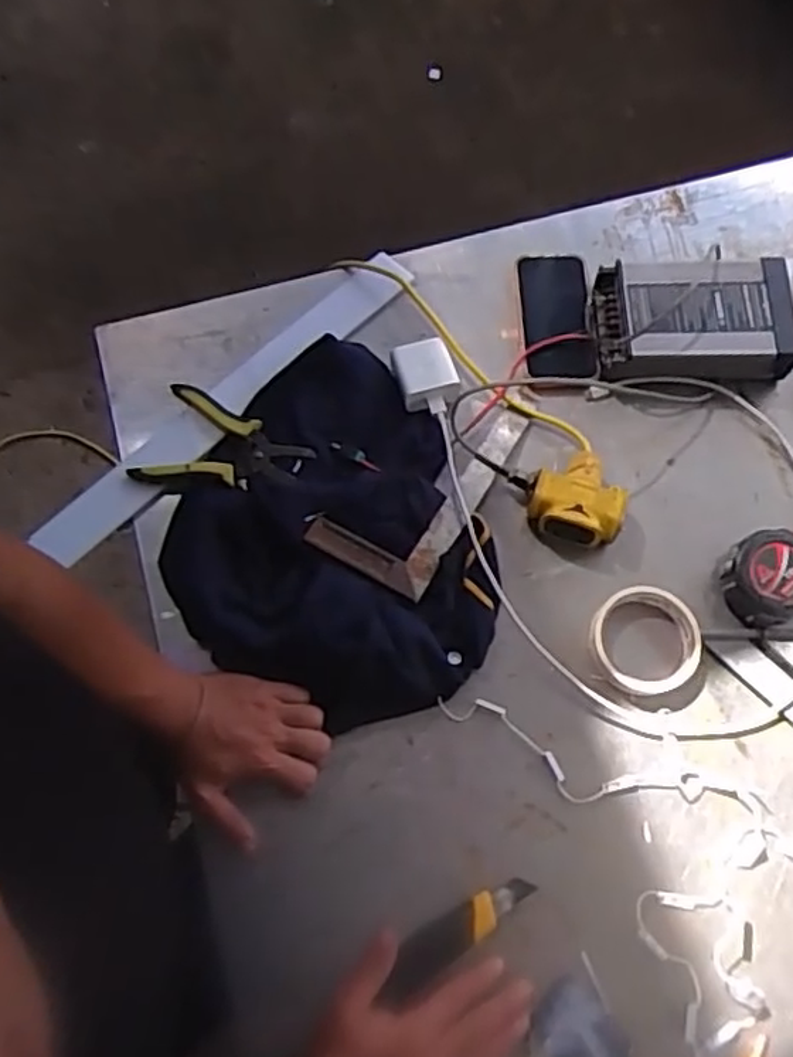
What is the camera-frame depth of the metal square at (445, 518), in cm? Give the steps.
Edges: (509, 411), (394, 592)
Actual size parallel to the image plane ≈ 19.2 cm
Size in the image = √((509 - 394)² + (592 - 411)²) = 214 px
Focal length ≈ 830 px
Distance from the camera = focal length · actual size / size in the image = 830 · 19.2 / 214 = 74.5 cm
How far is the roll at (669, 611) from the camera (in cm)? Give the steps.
Edges: (588, 641), (702, 641)
Actual size parallel to the image plane ≈ 9.7 cm
Size in the image = 702 - 588 = 114 px
Distance from the camera = focal length · actual size / size in the image = 830 · 9.7 / 114 = 70.6 cm
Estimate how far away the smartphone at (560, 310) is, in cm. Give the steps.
Edges: (549, 257), (563, 378)
Actual size parallel to the image plane ≈ 12.1 cm
Size in the image = √((563 - 549)² + (378 - 257)²) = 122 px
Distance from the camera = focal length · actual size / size in the image = 830 · 12.1 / 122 = 82.3 cm
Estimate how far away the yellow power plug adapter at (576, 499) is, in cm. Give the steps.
Edges: (526, 498), (628, 498)
Actual size parallel to the image plane ≈ 9.1 cm
Size in the image = 628 - 526 = 102 px
Distance from the camera = focal length · actual size / size in the image = 830 · 9.1 / 102 = 74.0 cm
